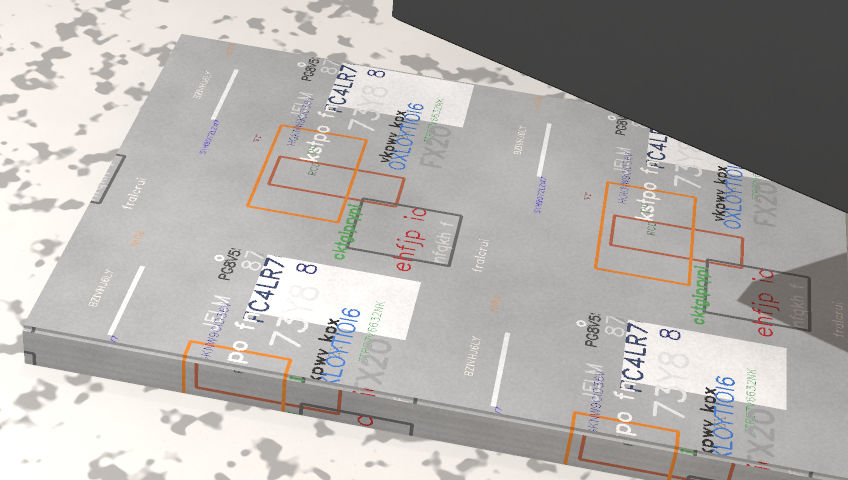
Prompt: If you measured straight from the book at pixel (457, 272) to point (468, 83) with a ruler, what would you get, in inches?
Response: 3.5 inches

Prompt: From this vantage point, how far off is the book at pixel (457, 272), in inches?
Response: 17.4 inches

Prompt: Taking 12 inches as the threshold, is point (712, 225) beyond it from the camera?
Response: yes

